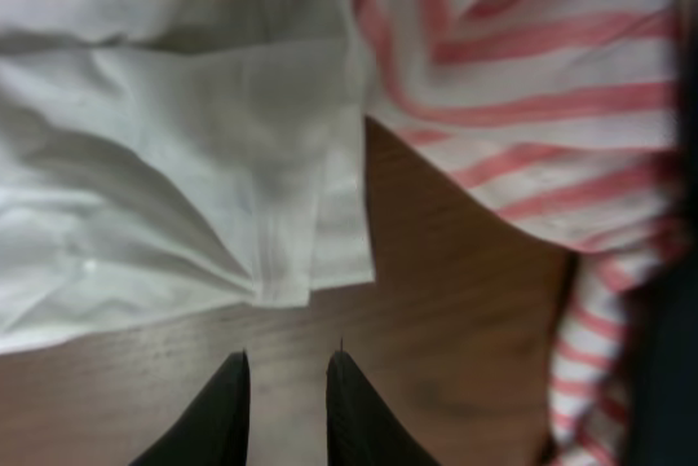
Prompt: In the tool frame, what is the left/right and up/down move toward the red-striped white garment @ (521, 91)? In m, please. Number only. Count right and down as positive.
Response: 0.063, -0.059

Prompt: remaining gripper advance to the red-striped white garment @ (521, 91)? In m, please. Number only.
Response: 0.048

